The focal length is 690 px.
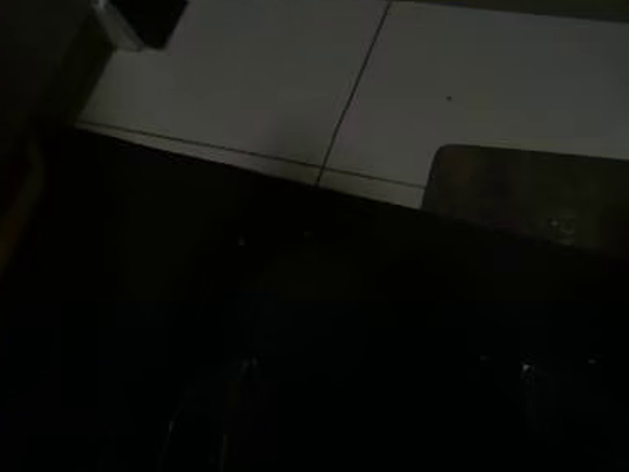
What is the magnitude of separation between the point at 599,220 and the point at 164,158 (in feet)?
1.963

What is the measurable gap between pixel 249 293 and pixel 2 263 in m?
0.392

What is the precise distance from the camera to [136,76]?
110.3 cm

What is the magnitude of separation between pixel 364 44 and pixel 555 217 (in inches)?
15.03

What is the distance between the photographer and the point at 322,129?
0.963m

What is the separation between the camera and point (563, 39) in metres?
0.921

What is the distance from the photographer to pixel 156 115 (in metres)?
1.057

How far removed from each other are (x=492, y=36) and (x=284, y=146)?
12.63 inches

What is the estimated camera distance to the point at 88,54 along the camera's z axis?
1.075 metres

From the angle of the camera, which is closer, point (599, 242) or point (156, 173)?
point (599, 242)

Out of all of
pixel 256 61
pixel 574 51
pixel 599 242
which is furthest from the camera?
pixel 256 61

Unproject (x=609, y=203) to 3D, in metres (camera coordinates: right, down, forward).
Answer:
(0.346, -0.037, 0.805)

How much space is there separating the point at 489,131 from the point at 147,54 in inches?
22.03

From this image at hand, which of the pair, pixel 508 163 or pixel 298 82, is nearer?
pixel 508 163

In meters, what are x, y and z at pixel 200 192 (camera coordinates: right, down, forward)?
(-0.161, -0.059, 0.972)

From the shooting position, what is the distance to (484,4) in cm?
99.7

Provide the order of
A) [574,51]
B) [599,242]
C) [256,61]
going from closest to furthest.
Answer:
[599,242], [574,51], [256,61]

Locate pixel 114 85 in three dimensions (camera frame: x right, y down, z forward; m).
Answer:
(-0.316, -0.234, 1.109)

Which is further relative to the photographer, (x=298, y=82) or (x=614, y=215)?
(x=298, y=82)

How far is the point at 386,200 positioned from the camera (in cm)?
89.0

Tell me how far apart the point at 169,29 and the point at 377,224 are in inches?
19.63

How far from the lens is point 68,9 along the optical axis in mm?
1001

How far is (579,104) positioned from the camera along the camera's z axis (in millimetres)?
874
